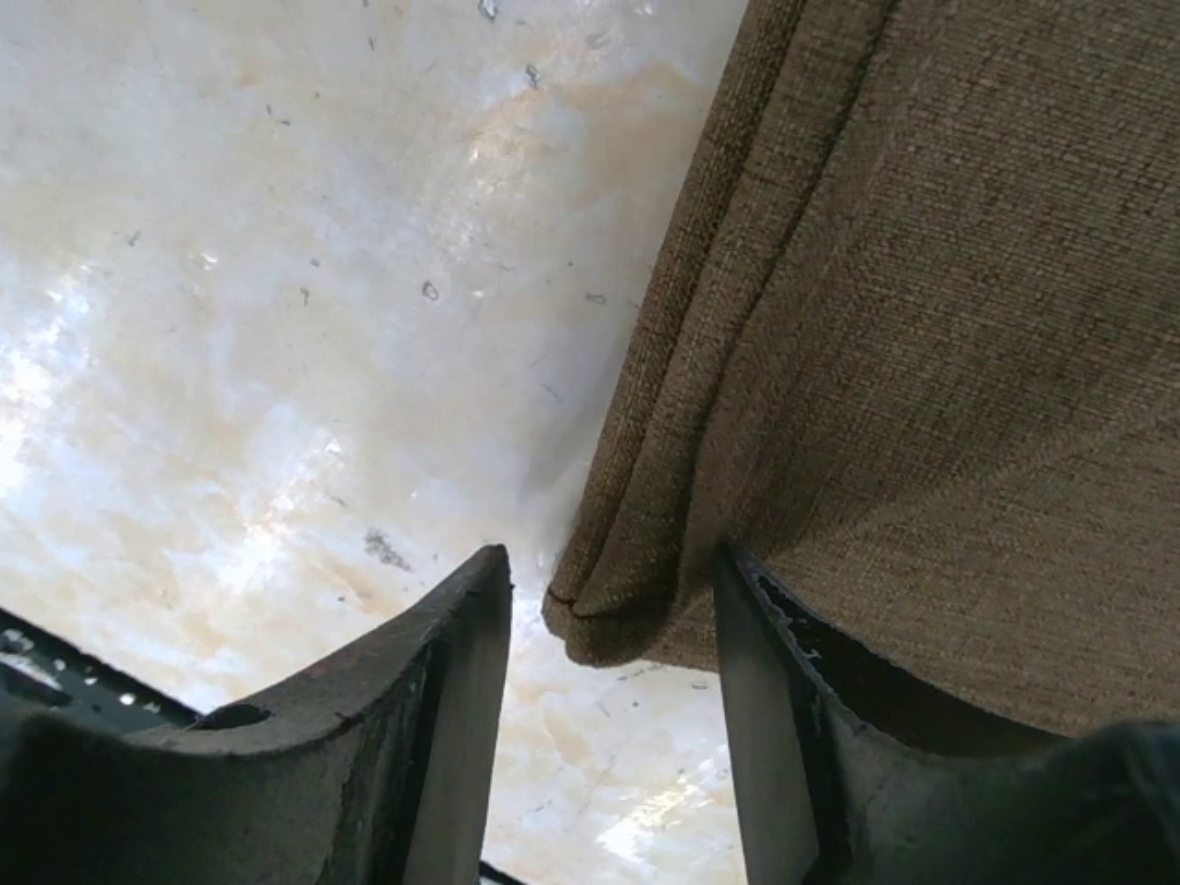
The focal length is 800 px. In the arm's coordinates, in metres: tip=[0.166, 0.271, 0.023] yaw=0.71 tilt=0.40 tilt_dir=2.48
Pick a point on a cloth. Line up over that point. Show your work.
Cloth: pixel (1014, 386)
Where the gripper would land: (613, 548)
Gap right in the image ≈ 0.065 m
Gap up in the image ≈ 0.036 m
Image right, in the arm's axes = (cos(yaw), sin(yaw)) = (cos(0.71), sin(0.71)) = (0.758, 0.652)
Image up, in the arm's axes = (-sin(yaw), cos(yaw)) = (-0.652, 0.758)
Move = gap right × image right + gap up × image up = 0.065 × (0.758, 0.652) + 0.036 × (-0.652, 0.758) = (0.026, 0.070) m
Goal = tip + move = (0.166, 0.271) + (0.026, 0.070) = (0.192, 0.341) m
Distance to move = √(0.026² + 0.070²) = 0.075 m
Lined up already (within 0.02 m)? 0.075 ≥ 0.02, so no
